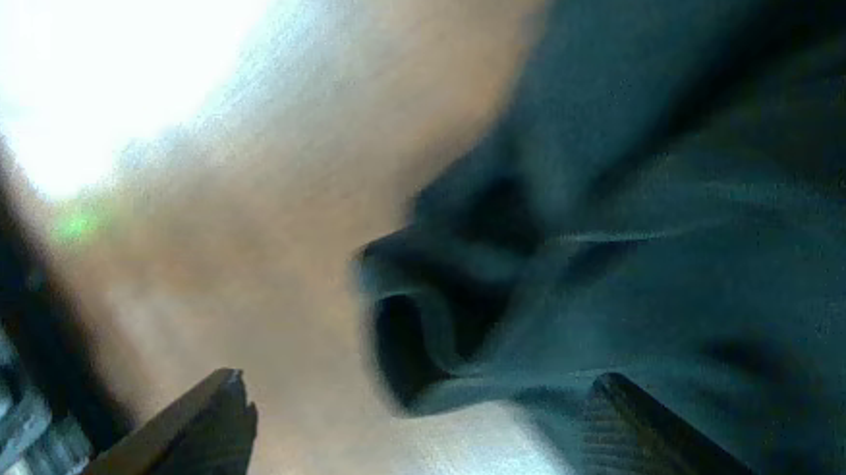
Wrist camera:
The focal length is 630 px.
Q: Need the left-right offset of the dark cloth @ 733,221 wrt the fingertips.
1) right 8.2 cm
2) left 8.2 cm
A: 1) right 8.2 cm
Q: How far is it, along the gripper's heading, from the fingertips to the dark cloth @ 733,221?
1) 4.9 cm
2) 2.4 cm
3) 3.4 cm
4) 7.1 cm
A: 4) 7.1 cm
